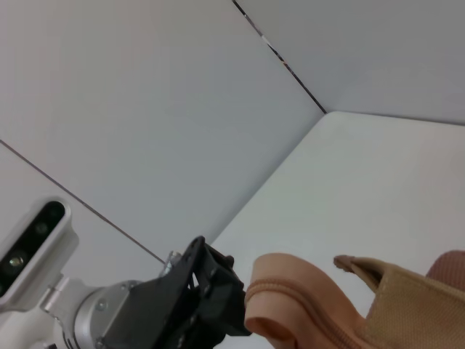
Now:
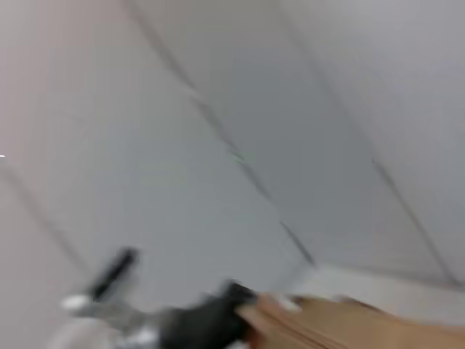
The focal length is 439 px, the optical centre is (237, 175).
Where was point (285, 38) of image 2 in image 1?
out of view
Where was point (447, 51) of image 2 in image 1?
out of view
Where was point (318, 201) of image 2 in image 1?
[333, 32]
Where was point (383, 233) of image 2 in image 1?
[435, 69]
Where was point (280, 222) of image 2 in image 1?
[279, 65]
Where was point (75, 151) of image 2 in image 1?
out of view
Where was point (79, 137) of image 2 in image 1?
out of view
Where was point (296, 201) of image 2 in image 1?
[299, 35]
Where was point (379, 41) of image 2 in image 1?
out of view
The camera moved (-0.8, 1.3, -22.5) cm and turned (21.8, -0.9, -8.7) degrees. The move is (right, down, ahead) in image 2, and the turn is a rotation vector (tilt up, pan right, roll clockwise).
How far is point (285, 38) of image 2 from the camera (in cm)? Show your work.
In image 1: out of view, so can't triangulate
Depth: about 62.4 cm
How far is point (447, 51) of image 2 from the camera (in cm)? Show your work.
In image 1: out of view, so can't triangulate
Depth: about 43.5 cm
